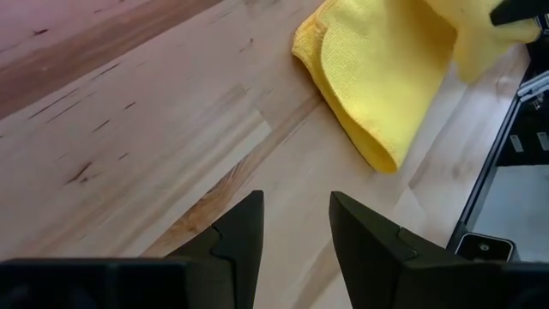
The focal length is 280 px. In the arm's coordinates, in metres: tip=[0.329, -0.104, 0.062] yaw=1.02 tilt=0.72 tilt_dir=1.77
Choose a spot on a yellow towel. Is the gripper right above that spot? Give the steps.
Yellow towel: pixel (374, 44)
Spot straight below the gripper: (224, 199)
Error right in the picture ~ 0.132 m
Error up in the picture ~ 0.136 m
Picture right, in the arm's axes = (cos(yaw), sin(yaw)) = (cos(1.02), sin(1.02)) = (0.523, 0.852)
Picture up, in the arm's axes = (-sin(yaw), cos(yaw)) = (-0.852, 0.523)
Move = error right * picture right + error up * picture up = 0.132 * (0.523, 0.852) + 0.136 * (-0.852, 0.523) = (-0.047, 0.184) m
Target = tip + move = (0.329, -0.104) + (-0.047, 0.184) = (0.282, 0.080) m
Length of the move = sqrt((-0.047)**2 + 0.184**2) = 0.190 m
Lined up (within 0.02 m)? 0.190 >= 0.02, so no
